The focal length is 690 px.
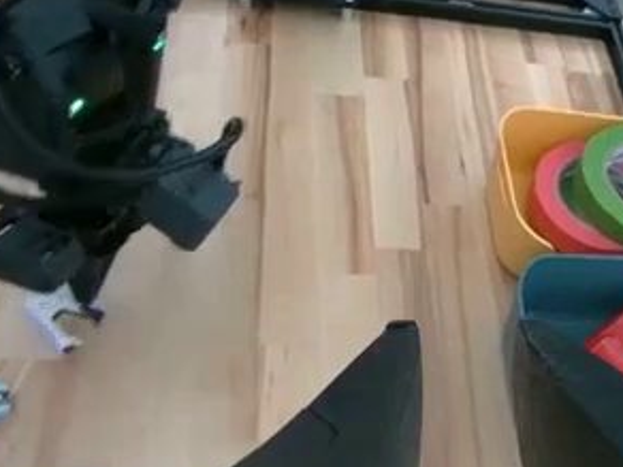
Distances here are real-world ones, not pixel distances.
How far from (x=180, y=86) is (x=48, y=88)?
35.9 centimetres

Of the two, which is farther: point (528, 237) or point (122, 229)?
point (528, 237)

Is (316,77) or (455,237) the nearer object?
(455,237)

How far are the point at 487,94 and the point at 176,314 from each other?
15.35 inches

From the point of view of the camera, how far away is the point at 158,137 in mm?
432

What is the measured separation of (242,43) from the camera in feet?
2.321

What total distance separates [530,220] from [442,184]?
8.9cm

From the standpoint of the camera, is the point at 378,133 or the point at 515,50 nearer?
the point at 378,133

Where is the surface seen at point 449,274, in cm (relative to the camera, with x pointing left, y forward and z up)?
(-11.9, 58.1, -3.5)

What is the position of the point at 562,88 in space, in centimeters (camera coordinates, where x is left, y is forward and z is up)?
(-27.4, 72.5, 15.9)

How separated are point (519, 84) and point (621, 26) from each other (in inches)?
6.87

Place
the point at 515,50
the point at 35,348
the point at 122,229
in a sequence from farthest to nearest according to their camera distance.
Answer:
the point at 515,50, the point at 35,348, the point at 122,229

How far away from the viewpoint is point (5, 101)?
1.051ft

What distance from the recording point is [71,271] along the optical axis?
0.385 meters

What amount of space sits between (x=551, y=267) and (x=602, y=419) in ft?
1.534

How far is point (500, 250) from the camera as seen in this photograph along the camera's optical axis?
0.580m

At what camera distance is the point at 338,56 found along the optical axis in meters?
0.712

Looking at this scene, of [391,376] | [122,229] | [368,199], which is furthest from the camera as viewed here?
[368,199]

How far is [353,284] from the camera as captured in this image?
22.34 inches

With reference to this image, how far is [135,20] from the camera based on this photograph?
0.346 m

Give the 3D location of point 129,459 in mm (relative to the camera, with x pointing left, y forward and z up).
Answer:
(118, 478, -150)

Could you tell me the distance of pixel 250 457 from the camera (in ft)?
0.212

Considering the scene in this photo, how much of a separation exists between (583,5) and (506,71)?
15.8 centimetres
